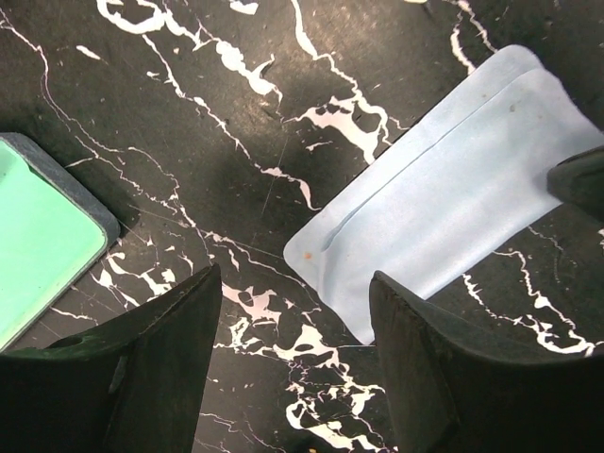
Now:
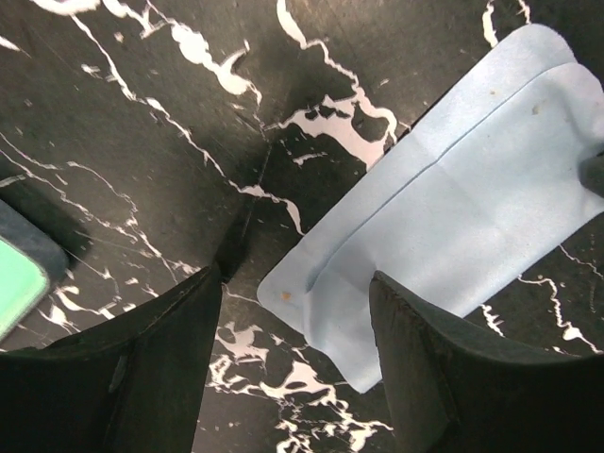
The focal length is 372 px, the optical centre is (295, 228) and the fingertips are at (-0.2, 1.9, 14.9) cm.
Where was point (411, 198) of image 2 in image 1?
[413, 176]
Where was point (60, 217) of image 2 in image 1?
[117, 192]
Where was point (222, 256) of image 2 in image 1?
[246, 227]
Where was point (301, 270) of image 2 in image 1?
[318, 235]
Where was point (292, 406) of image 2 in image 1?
[300, 368]
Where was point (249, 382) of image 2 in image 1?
[263, 344]
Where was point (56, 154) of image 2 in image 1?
[119, 140]
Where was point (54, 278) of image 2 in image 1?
[109, 242]
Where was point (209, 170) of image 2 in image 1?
[238, 154]
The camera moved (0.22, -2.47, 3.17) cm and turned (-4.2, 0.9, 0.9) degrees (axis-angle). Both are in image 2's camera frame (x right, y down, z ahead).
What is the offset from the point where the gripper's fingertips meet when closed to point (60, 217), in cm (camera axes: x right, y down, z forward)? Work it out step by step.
Same point in image 1: (117, 192)
Lens distortion: small
Without the rotation = (117, 192) rotated by (4.2, -0.9, -0.9) degrees = (107, 167)
Disparity in y = 167 − 217 = -50 px
Pixels from centre = 167 − 228 = -61 px
Depth = (focal length × move down − pixels from centre × move ahead) / disparity = (372 × (-2.47) − (-61) × 3.17) / (-50) = (-918.84 − (-193.37)) / (-50) = -725.47 / (-50) = 14.5 cm
Right of the camera = (x − centre x) × depth / focal length = (60 − 295) × 14.5 / 372 = -9.2 cm
Down from the camera = (y − centre y) × depth / focal length = (217 − 228) × 14.5 / 372 = -0.4 cm
Offset = (right, down, depth) − fingertips = (-9.2, -0.4, 14.5) − (-0.2, 1.9, 14.9) = (-9.0, -2.3, -0.4) cm
Would the fingertips close on that exact spot? no
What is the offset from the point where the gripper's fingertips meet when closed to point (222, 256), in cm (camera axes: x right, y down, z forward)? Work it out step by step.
Same point in image 1: (246, 227)
Lens distortion: small
Without the rotation = (246, 227) rotated by (4.2, -0.9, -0.9) degrees = (240, 200)
Disparity in y = 200 − 256 = -56 px
Pixels from centre = 200 − 228 = -28 px
Depth = (focal length × move down − pixels from centre × move ahead) / disparity = (372 × (-2.47) − (-28) × 3.17) / (-56) = (-918.84 − (-88.76)) / (-56) = -830.08 / (-56) = 14.8 cm
Right of the camera = (x − centre x) × depth / focal length = (222 − 295) × 14.8 / 372 = -2.9 cm
Down from the camera = (y − centre y) × depth / focal length = (256 − 228) × 14.8 / 372 = 1.1 cm
Offset = (right, down, depth) − fingertips = (-2.9, 1.1, 14.8) − (-0.2, 1.9, 14.9) = (-2.7, -0.8, -0.1) cm
Would the fingertips close on that exact spot? maybe
